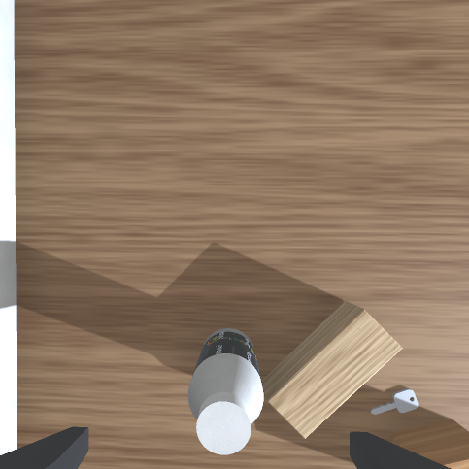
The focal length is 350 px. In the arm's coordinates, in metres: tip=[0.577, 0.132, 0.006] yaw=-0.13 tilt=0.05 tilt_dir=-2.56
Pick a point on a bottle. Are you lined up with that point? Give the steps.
Bottle: at (225, 391)
Spot straight below the gripper: (224, 370)
Offset right in the picture ~ 0.001 m
Offset up in the picture ~ -0.007 m
Picture right, in the arm's axes = (cos(yaw), sin(yaw)) = (cos(-0.13), sin(-0.13)) = (0.992, -0.130)
Picture up, in the arm's axes = (-sin(yaw), cos(yaw)) = (0.130, 0.992)
Move = offset right * picture right + offset up * picture up = 0.001 * (0.992, -0.130) + (-0.007) * (0.130, 0.992) = (0.000, -0.007) m
Target = tip + move = (0.577, 0.132) + (0.000, -0.007) = (0.577, 0.125) m
Distance to move = sqrt(0.000**2 + (-0.007)**2) = 0.007 m
Lined up (within 0.02 m)? 0.007 < 0.02, so yes
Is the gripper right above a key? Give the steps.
Key: at (399, 402)
Spot straight below the gripper: (224, 370)
Offset right in the picture ~ 0.158 m
Offset up in the picture ~ -0.060 m
Picture right, in the arm's axes = (cos(yaw), sin(yaw)) = (cos(-0.13), sin(-0.13)) = (0.992, -0.130)
Picture up, in the arm's axes = (-sin(yaw), cos(yaw)) = (0.130, 0.992)
Move = offset right * picture right + offset up * picture up = 0.158 * (0.992, -0.130) + (-0.060) * (0.130, 0.992) = (0.149, -0.080) m
Target = tip + move = (0.577, 0.132) + (0.149, -0.080) = (0.726, 0.052) m
Distance to move = sqrt(0.149**2 + (-0.080)**2) = 0.169 m
Lined up (within 0.02 m)? 0.169 >= 0.02, so no
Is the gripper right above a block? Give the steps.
Block: at (328, 367)
Spot straight below the gripper: (224, 370)
Offset right in the picture ~ 0.081 m
Offset up in the picture ~ -0.015 m
Picture right, in the arm's axes = (cos(yaw), sin(yaw)) = (cos(-0.13), sin(-0.13)) = (0.992, -0.130)
Picture up, in the arm's axes = (-sin(yaw), cos(yaw)) = (0.130, 0.992)
Move = offset right * picture right + offset up * picture up = 0.081 * (0.992, -0.130) + (-0.015) * (0.130, 0.992) = (0.078, -0.025) m
Target = tip + move = (0.577, 0.132) + (0.078, -0.025) = (0.655, 0.107) m
Distance to move = sqrt(0.078**2 + (-0.025)**2) = 0.082 m
Lined up (within 0.02 m)? 0.082 >= 0.02, so no
